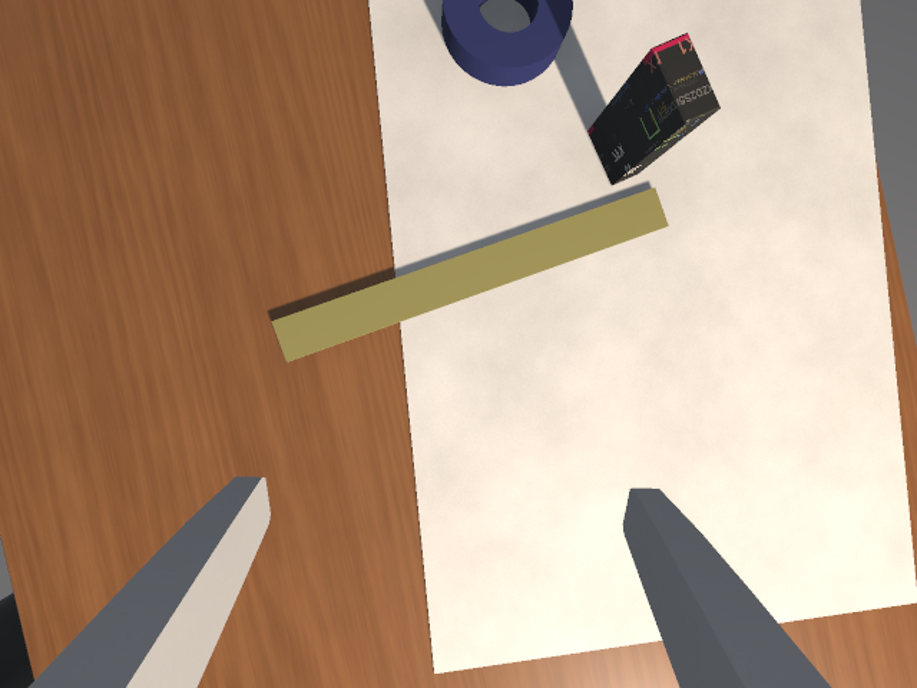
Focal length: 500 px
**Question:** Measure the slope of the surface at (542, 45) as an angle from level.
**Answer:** 0 deg

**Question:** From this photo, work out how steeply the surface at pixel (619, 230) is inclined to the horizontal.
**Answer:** 0 deg

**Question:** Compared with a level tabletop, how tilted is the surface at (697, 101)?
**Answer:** 0 deg

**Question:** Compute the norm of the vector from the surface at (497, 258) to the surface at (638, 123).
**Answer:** 0.09 m

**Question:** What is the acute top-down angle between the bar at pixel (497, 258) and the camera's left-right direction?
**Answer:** 20 deg

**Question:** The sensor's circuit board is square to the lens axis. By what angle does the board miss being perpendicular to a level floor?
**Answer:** 86 deg

